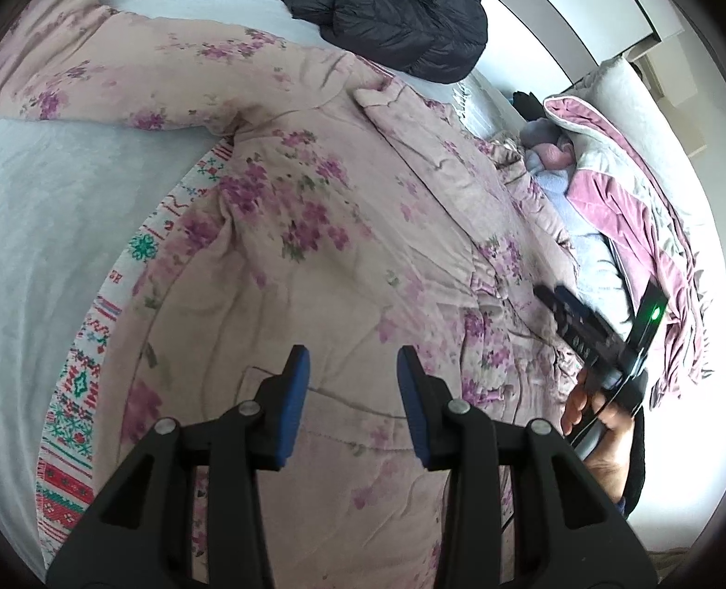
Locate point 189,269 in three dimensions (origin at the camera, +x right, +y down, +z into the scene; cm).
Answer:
(-8.5, -1.2, 12.1)

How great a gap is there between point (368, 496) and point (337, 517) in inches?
0.96

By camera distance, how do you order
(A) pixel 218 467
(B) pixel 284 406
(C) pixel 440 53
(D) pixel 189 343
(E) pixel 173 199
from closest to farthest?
(A) pixel 218 467
(B) pixel 284 406
(D) pixel 189 343
(E) pixel 173 199
(C) pixel 440 53

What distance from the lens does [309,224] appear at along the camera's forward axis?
165 mm

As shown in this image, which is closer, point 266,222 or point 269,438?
point 269,438

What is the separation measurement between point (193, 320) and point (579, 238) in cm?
57.2

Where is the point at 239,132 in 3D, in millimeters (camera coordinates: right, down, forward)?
(-92, -122, 175)

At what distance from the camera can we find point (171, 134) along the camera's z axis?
0.164 meters

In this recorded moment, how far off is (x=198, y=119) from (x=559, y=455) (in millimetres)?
262

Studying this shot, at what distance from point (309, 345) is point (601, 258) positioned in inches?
21.90

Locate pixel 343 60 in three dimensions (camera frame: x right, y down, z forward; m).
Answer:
(-0.022, -0.282, 0.259)

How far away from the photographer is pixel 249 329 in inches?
5.20

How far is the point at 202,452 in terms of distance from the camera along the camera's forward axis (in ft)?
0.210

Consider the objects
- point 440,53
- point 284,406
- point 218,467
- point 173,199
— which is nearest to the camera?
point 218,467

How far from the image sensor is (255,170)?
159 mm

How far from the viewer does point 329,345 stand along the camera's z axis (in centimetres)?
15.7

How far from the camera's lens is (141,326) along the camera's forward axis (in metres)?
0.100

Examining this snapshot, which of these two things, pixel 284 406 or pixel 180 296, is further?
pixel 180 296

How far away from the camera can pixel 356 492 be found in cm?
14.0

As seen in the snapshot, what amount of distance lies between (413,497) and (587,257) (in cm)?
51.3

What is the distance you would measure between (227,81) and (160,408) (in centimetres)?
23.8

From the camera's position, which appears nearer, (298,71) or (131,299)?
(131,299)

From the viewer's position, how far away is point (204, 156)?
0.176 m
